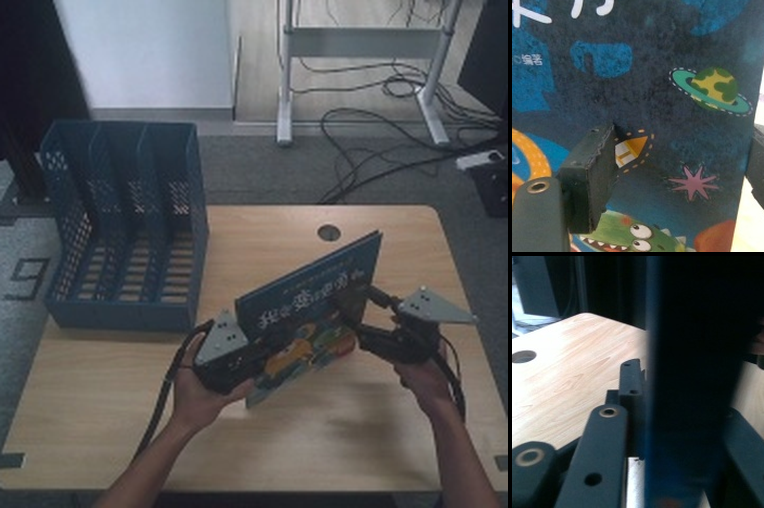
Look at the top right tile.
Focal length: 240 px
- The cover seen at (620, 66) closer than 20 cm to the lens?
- Yes.
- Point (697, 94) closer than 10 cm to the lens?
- Yes.
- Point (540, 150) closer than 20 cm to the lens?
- Yes.
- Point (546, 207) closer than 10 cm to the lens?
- Yes.
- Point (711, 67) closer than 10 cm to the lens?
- Yes.
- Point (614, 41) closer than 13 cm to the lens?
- Yes.
